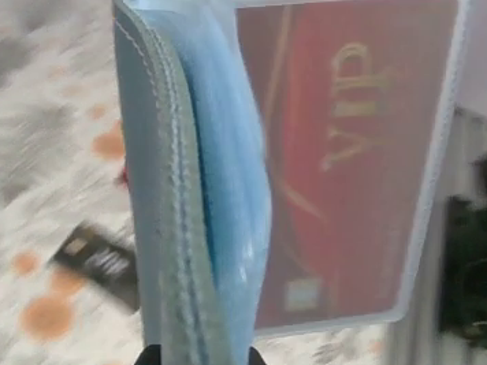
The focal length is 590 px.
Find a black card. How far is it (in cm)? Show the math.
Pixel: (89, 254)
Edges: (96, 283), (119, 244)
Size in the image = √((119 - 96)² + (283 - 244)²) = 45 px
Actual size ≈ 4.2 cm
Distance = focal length × actual size / size in the image = 590 × 4.2 / 45 = 55.1 cm
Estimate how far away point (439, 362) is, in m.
0.528
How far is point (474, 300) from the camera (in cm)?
57.3
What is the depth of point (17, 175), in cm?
56.5
